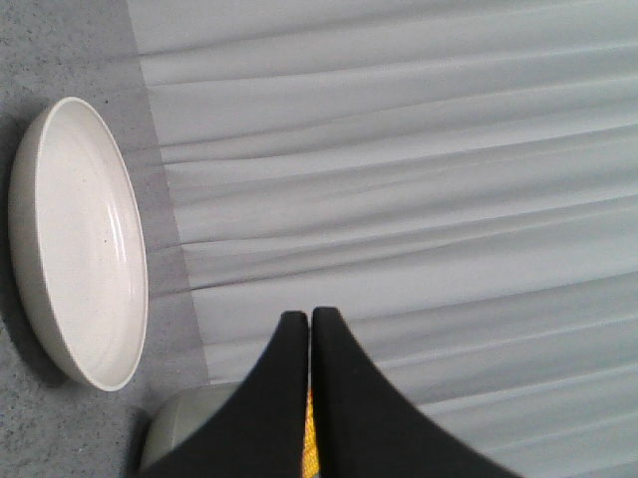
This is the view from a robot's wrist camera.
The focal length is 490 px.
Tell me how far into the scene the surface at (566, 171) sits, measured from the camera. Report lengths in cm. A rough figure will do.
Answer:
82 cm
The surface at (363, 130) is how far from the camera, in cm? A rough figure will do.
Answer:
78 cm
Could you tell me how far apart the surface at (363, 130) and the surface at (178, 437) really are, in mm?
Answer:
529 mm
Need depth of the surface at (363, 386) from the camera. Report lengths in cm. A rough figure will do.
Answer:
8 cm
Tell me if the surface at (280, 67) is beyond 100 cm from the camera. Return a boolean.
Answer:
False
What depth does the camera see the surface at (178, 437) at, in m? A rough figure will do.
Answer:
0.40 m
